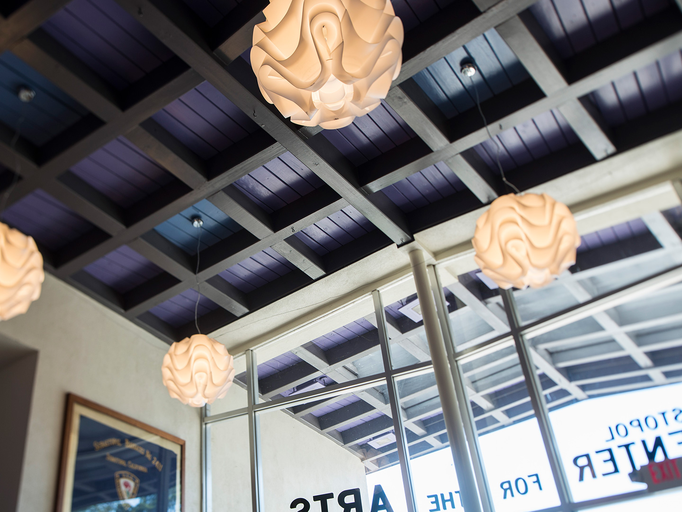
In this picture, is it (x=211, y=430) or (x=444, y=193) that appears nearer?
(x=444, y=193)

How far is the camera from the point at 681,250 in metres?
4.85

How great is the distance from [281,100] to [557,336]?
3691mm

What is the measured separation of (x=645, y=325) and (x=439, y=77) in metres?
2.58

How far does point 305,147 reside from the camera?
15.3ft

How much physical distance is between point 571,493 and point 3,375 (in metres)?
5.07

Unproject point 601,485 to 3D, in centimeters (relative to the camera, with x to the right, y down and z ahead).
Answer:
(202, 178, 470)

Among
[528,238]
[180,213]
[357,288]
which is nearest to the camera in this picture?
[528,238]

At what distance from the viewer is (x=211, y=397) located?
4.99m

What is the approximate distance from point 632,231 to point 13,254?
4796 millimetres

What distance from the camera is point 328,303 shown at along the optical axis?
21.7 feet

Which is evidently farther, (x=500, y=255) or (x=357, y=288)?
(x=357, y=288)

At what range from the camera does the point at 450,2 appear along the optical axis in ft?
13.1

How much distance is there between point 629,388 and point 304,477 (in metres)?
3.23

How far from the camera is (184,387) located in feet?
16.1

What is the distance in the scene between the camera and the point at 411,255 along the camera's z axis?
5.92m

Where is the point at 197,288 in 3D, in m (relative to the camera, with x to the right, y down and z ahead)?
(-1.48, 0.34, 6.13)

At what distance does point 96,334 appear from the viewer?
19.6ft

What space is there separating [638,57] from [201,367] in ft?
13.2

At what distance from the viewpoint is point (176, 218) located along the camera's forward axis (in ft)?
18.0

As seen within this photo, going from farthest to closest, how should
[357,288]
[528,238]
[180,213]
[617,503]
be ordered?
[357,288]
[180,213]
[617,503]
[528,238]

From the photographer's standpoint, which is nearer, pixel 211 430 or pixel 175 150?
pixel 175 150

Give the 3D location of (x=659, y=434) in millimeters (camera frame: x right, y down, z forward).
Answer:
(2409, 1348, 4588)
